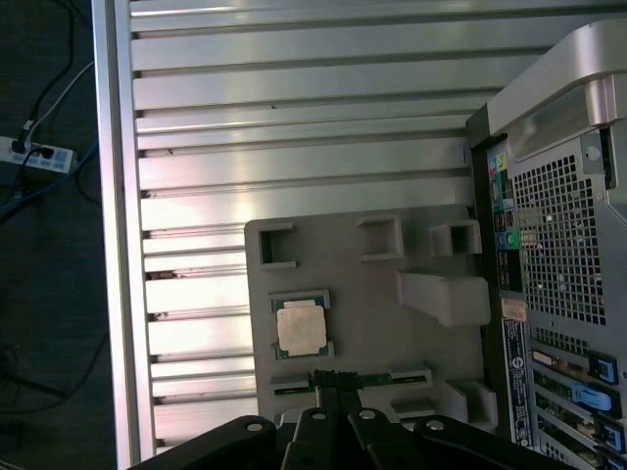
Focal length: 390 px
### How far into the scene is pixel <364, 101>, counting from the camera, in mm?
It's 383 mm away.

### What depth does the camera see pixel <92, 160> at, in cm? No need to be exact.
I'd estimate 117 cm.

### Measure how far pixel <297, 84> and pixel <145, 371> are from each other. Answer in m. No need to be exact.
About 0.31 m.

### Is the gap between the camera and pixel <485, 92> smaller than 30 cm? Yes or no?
no

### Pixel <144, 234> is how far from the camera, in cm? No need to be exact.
That's 38 cm.

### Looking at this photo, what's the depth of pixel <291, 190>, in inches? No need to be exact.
That's 15 in.

